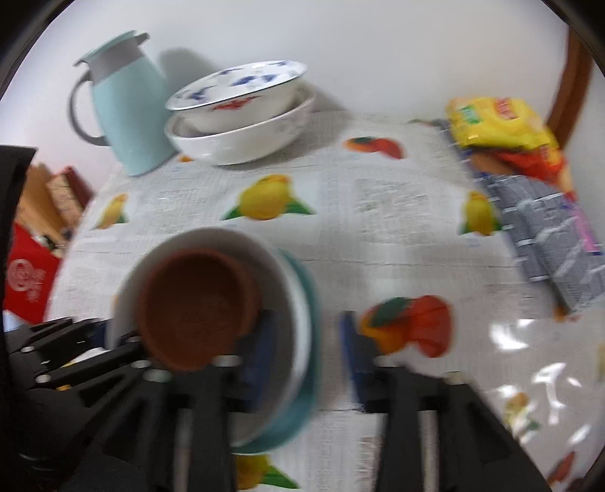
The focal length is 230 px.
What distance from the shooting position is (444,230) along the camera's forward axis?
21.0cm

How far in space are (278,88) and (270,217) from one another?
13.8 centimetres

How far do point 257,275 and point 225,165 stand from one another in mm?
209

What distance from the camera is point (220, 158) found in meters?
0.23

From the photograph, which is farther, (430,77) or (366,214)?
(430,77)

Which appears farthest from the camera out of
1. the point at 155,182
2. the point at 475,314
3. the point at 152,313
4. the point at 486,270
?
the point at 155,182

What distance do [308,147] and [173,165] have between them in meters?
0.20

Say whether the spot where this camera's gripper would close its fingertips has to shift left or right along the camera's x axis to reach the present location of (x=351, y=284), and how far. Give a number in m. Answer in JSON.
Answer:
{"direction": "right", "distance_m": 0.035}

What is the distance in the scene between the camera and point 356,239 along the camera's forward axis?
206 millimetres

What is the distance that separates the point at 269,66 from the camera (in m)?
0.26

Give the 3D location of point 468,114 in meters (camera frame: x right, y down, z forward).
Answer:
(0.241, -0.215, 0.236)

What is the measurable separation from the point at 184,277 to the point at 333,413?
0.444 feet

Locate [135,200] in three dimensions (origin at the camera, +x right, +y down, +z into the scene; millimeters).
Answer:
(-245, -82, 259)

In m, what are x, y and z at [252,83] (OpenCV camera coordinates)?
(-0.086, -0.273, 0.284)

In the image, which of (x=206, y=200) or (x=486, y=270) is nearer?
(x=486, y=270)

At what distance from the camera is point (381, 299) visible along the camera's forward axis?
17.8cm

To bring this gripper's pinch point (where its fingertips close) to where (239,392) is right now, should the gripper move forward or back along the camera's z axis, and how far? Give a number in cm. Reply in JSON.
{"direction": "back", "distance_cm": 6.4}

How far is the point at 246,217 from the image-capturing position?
220 millimetres

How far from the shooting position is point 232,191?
24.3 cm

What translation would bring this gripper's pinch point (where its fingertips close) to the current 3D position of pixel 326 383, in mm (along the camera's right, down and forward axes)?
(13, 53, 20)

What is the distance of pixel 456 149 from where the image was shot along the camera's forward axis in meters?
0.28

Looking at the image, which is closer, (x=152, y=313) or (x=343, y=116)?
(x=152, y=313)

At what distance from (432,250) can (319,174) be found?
0.14 m

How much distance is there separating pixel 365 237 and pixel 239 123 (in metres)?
0.18

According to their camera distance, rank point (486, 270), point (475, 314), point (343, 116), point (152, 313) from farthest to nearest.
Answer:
point (343, 116)
point (486, 270)
point (475, 314)
point (152, 313)

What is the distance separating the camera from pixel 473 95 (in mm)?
279

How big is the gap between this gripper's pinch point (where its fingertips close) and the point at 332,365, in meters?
0.05
